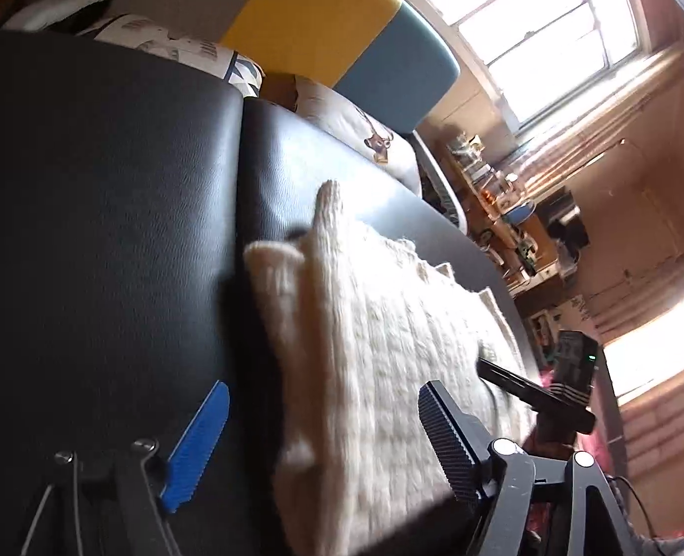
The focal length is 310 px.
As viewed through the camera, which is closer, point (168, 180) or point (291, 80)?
point (168, 180)

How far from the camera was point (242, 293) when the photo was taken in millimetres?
210

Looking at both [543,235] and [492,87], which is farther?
[543,235]

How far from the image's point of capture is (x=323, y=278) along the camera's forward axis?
18.1 cm

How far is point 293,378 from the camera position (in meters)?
0.157

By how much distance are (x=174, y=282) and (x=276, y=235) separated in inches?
4.16

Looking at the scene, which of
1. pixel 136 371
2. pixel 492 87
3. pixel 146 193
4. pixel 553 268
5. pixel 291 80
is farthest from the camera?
pixel 553 268

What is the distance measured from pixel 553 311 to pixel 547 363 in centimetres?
51.5

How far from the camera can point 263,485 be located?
14.8 cm

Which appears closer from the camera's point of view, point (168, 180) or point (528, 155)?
point (168, 180)

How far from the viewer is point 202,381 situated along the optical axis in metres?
0.158

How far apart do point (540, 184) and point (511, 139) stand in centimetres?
33.3

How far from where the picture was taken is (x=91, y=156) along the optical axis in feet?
0.524

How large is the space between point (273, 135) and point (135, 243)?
233 mm

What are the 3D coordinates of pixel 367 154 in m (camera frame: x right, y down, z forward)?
(0.074, -0.352, 0.817)

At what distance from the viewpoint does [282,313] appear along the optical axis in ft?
0.551

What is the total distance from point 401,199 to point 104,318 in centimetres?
48.8

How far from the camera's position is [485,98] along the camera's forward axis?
1.264 m

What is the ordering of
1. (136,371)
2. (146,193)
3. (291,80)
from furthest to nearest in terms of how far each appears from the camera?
(291,80) → (146,193) → (136,371)

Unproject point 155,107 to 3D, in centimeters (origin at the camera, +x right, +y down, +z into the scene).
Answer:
(-18.0, -17.3, 22.6)

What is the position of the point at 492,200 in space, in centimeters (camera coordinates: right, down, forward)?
(78.7, -41.1, 142.7)

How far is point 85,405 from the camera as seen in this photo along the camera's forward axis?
0.340 ft

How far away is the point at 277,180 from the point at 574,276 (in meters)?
3.183
